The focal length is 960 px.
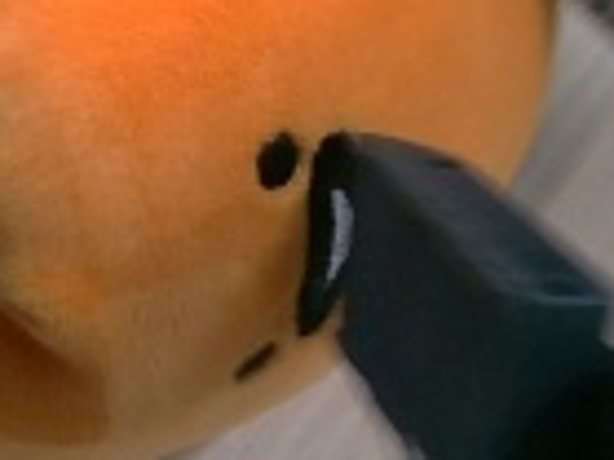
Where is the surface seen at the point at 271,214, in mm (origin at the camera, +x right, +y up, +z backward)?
(-4, 2, -102)

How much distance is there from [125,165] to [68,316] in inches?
0.63

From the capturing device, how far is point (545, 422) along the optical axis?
3.12 inches

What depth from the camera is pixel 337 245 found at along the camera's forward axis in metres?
0.104

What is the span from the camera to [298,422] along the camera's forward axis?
186 millimetres

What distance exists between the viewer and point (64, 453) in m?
0.123

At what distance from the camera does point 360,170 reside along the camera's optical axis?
0.099 meters

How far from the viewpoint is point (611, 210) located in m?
0.237

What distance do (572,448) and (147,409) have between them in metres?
0.057

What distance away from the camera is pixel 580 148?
9.65 inches

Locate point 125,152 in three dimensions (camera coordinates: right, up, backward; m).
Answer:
(-0.017, 0.007, -0.089)

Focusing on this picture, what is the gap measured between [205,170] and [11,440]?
0.047 m

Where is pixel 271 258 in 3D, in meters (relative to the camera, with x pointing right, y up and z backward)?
(-0.004, -0.003, -0.105)

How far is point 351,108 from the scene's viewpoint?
106mm

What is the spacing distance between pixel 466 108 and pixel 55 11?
6.0 centimetres

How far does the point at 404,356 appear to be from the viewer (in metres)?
0.090

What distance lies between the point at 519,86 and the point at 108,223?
0.076 metres
